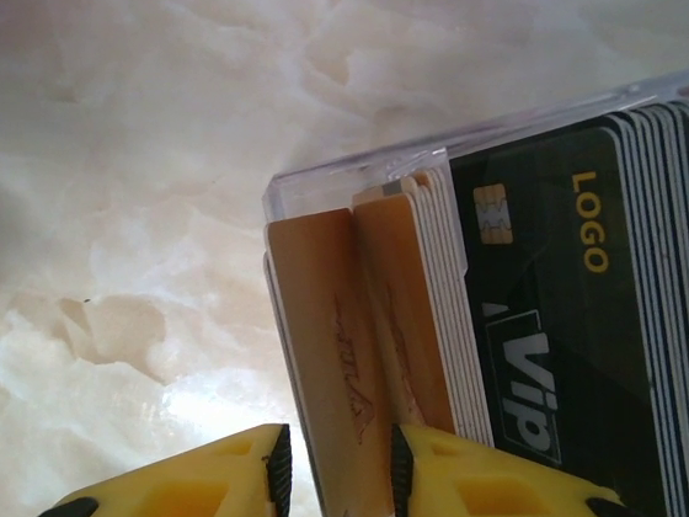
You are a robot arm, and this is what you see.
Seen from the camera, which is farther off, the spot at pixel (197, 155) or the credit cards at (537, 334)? spot at pixel (197, 155)
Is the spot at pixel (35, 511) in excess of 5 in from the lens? Yep
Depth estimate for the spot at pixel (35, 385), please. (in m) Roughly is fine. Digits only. 0.17
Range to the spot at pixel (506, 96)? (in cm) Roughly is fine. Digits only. 13
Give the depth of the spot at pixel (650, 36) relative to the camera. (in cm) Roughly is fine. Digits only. 12
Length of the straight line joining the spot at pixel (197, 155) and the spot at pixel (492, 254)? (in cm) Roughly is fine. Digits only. 10
